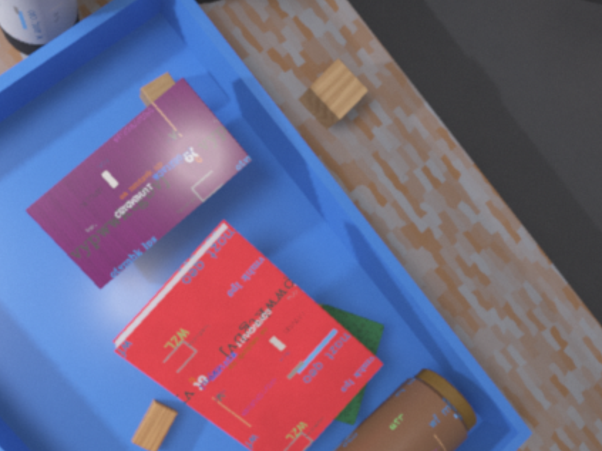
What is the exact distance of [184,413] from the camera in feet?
2.207

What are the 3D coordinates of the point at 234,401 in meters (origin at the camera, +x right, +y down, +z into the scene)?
(-0.063, 0.165, 0.615)

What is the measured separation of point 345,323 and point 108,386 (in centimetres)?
24.6

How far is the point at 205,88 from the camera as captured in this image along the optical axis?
0.716 m

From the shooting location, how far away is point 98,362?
657mm

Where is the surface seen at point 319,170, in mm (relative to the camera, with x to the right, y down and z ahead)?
(18, -55, 664)

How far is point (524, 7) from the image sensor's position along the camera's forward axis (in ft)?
2.456

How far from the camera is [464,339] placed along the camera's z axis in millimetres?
768

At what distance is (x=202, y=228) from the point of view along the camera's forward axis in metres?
0.699

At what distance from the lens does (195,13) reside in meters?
0.647

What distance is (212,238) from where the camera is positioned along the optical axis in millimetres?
592

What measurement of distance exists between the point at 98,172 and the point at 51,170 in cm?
9.8

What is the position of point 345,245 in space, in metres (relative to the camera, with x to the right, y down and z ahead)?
(0.049, 0.022, 0.736)

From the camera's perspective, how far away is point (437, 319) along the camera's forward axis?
0.680m

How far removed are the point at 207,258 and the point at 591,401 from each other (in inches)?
20.68
